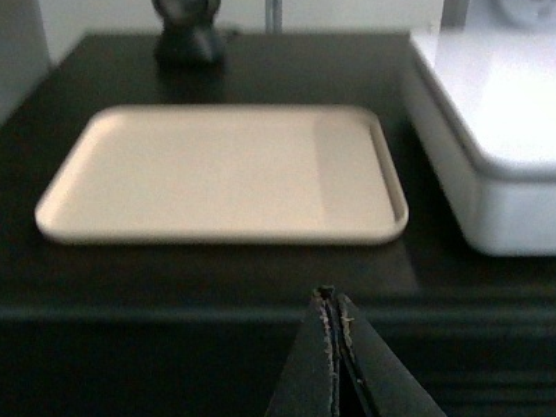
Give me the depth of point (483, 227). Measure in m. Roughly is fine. 0.39 meters.
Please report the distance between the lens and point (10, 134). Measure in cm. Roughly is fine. 59 centimeters.
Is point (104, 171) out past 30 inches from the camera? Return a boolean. False
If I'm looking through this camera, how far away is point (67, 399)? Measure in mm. 444 millimeters.
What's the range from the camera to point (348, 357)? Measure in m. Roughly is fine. 0.08 meters.
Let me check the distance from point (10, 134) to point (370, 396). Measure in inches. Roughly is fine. 24 inches.
